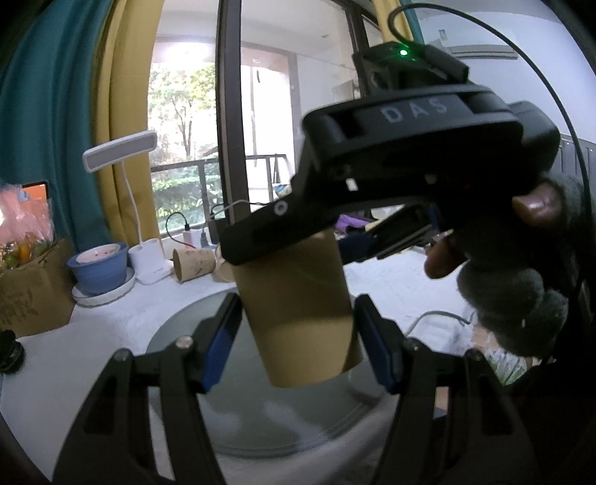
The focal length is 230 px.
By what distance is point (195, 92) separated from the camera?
0.735 metres

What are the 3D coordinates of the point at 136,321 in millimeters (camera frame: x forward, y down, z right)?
(290, 130, -261)

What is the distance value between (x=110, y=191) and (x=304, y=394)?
0.550 m

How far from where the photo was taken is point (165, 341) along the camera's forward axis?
0.252 metres

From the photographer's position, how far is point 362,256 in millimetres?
149

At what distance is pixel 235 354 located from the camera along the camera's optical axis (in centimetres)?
23.7

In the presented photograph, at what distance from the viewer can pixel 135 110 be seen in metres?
0.364

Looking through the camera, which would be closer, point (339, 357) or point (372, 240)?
point (339, 357)

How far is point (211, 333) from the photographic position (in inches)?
3.25

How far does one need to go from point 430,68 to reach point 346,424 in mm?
244

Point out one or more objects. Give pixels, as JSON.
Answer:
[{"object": "grey round glass turntable", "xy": [261, 422]}]

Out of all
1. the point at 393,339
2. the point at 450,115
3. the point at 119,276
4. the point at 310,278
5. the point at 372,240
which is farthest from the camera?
the point at 119,276

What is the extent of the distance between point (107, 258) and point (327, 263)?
0.442 meters

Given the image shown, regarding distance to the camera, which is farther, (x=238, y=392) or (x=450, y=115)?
(x=238, y=392)

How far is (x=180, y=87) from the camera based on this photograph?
694 millimetres

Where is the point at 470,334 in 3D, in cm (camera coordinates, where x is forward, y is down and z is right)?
(21.1, 11.9, 22.3)

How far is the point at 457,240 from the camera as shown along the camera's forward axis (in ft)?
0.287

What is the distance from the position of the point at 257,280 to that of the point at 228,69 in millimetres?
764
